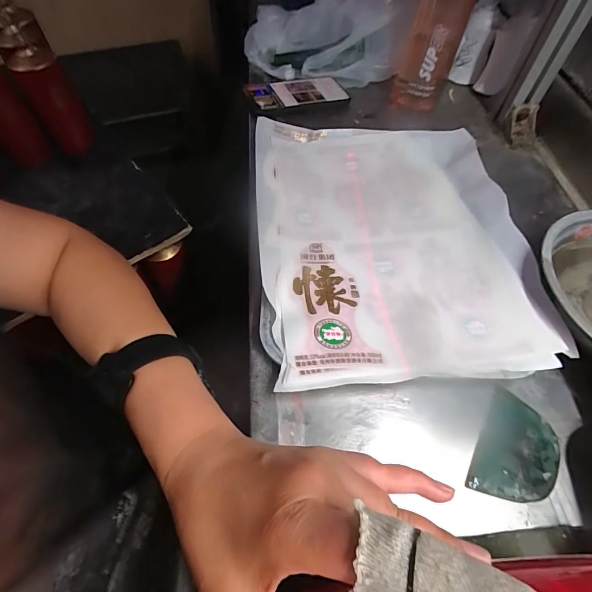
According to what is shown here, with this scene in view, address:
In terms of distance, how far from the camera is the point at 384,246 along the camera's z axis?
1.379ft

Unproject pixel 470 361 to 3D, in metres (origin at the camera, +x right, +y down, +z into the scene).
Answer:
(0.151, 0.056, 0.331)

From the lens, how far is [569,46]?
497 millimetres

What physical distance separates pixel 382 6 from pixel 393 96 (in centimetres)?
12.9

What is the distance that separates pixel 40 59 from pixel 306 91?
1.513 feet

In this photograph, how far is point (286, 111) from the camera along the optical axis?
1.811 feet

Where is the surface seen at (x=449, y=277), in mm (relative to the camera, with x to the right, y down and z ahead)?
(164, -21, 406)

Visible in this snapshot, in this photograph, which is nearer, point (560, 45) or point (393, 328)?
point (393, 328)

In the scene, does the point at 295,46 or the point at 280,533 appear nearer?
the point at 280,533

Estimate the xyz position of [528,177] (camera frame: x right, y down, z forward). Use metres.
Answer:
(0.322, -0.166, 0.524)

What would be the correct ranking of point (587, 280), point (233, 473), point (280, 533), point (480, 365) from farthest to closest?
point (587, 280) > point (480, 365) > point (233, 473) > point (280, 533)

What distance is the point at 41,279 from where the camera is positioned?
26.6cm

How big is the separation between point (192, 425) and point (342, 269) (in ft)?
0.79

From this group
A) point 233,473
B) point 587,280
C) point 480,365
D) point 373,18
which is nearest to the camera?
point 233,473

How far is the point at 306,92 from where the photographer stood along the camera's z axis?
0.57 m

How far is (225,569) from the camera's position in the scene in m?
0.17

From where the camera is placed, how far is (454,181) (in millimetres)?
481

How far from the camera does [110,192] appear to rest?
69.3 cm

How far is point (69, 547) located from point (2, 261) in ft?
0.62

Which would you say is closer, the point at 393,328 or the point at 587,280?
the point at 393,328

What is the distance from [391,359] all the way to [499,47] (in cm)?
57.9

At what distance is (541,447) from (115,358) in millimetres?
338

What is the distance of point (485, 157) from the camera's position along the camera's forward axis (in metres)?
0.56
